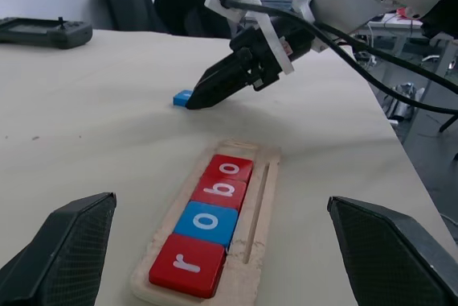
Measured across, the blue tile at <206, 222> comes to 0.03 m.
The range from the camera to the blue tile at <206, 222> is 0.19 m.
